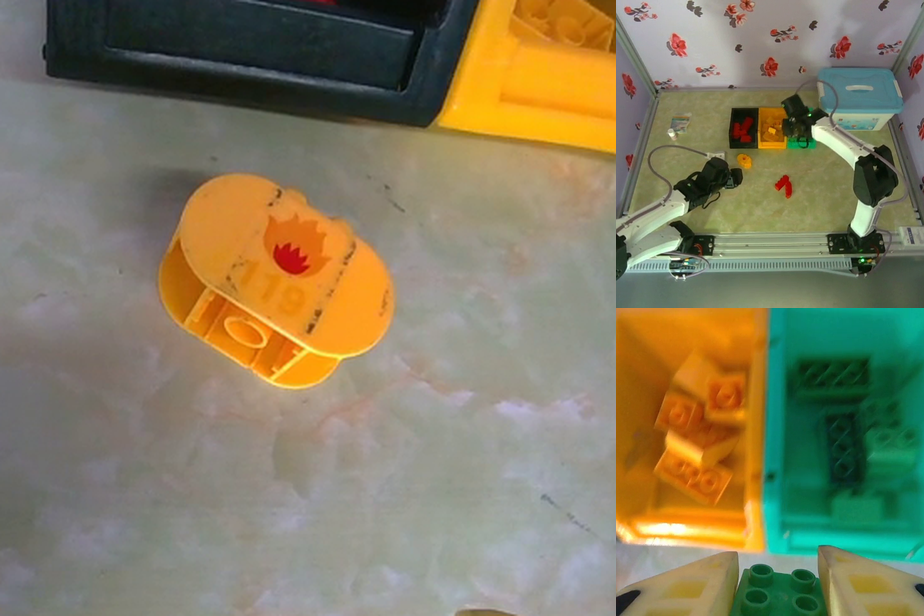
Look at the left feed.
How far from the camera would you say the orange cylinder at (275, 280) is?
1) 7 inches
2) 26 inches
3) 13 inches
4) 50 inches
1) 7 inches
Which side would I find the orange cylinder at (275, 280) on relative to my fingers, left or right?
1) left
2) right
2) right
